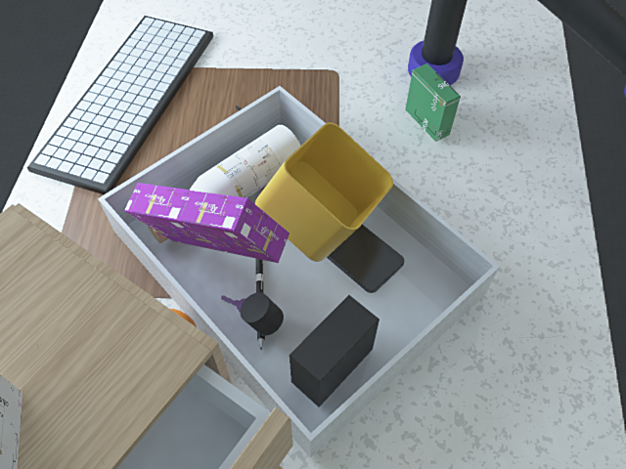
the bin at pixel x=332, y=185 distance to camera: 83.1 centimetres
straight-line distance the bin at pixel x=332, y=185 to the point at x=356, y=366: 25.1 centimetres
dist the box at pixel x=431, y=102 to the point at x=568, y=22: 20.1 centimetres
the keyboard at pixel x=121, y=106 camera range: 93.1 centimetres
